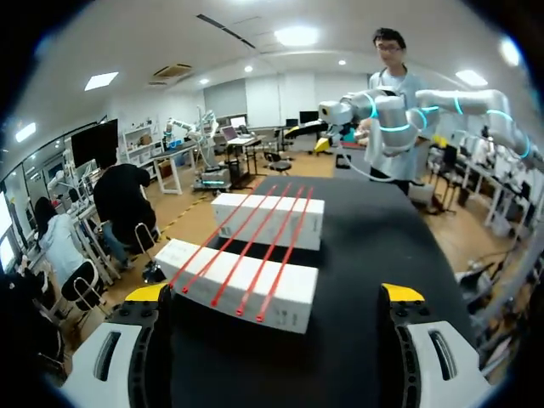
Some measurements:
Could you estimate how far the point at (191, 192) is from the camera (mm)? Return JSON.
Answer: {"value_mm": 2872}
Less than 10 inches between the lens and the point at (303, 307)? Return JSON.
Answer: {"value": true}
